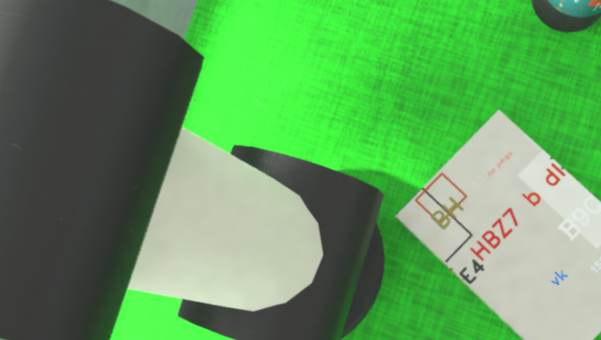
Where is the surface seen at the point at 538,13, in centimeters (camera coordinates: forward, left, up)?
(70.3, -19.3, 12.7)

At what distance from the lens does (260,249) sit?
1.479 ft

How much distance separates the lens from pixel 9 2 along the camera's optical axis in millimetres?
285

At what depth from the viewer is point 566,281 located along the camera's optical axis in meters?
0.665

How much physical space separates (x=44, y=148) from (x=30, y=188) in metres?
0.014

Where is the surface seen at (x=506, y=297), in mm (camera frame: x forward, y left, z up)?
(667, -158, -99)

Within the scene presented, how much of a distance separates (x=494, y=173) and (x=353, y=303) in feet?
0.499

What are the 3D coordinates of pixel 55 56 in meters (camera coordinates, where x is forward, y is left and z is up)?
(0.285, 0.081, 0.038)

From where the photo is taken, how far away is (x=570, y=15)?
66.6cm

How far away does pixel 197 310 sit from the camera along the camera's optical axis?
0.538 m

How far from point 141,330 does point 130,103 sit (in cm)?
43.0

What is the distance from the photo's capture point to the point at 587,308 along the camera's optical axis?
66.1 cm

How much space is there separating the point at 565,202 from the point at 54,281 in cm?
48.1

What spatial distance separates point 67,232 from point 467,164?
17.61 inches

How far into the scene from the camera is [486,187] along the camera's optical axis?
0.680 meters

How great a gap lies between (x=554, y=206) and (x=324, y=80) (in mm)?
209

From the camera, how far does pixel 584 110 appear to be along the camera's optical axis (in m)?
0.695

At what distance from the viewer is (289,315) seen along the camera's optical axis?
52.7 centimetres
